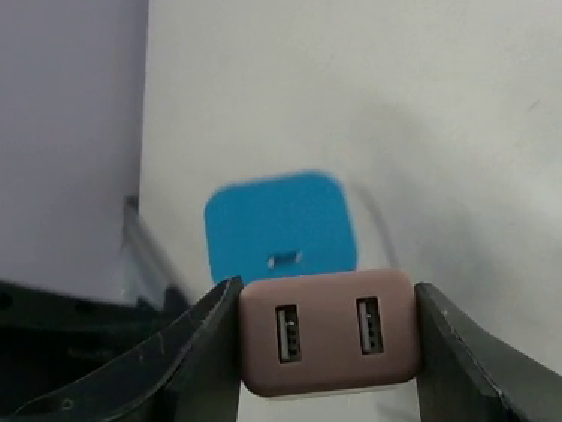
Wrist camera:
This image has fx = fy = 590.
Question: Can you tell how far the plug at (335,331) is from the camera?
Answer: Approx. 12.8 centimeters.

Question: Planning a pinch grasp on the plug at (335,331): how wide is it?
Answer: Approx. 2.5 centimeters.

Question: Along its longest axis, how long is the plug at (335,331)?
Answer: Approx. 3.8 centimeters.

